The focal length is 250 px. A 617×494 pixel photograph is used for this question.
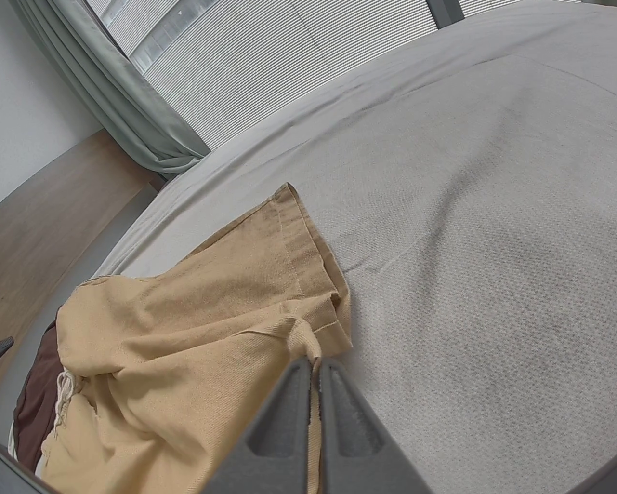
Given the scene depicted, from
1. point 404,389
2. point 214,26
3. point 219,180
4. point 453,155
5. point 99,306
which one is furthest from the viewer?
point 214,26

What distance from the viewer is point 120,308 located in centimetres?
23.7

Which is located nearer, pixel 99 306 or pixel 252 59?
pixel 99 306

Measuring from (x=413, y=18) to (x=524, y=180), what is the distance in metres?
1.152

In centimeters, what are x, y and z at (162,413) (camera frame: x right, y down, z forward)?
(-7.4, 8.5, 10.3)

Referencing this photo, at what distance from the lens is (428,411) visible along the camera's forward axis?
3.34 inches

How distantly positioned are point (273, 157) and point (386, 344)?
392 millimetres

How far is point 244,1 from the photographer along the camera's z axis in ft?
2.437

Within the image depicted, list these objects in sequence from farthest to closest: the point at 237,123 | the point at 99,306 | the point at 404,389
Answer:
the point at 237,123
the point at 99,306
the point at 404,389

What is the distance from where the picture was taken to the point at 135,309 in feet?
0.754

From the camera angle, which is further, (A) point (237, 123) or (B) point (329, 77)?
(A) point (237, 123)

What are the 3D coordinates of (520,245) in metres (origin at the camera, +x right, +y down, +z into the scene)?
(0.106, 0.001, 0.101)

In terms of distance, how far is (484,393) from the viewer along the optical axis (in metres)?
0.076

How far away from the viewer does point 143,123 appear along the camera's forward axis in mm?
999

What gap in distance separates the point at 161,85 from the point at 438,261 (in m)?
1.425

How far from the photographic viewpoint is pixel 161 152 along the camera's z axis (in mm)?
1099

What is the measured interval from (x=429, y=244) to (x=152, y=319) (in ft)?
0.829

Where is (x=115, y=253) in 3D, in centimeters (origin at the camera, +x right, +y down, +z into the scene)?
(-69.7, 3.4, 76.8)

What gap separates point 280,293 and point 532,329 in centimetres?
13.7

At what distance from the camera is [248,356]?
0.100 meters

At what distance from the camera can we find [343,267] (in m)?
0.164

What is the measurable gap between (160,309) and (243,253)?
102mm

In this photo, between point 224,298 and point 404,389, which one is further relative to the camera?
point 224,298
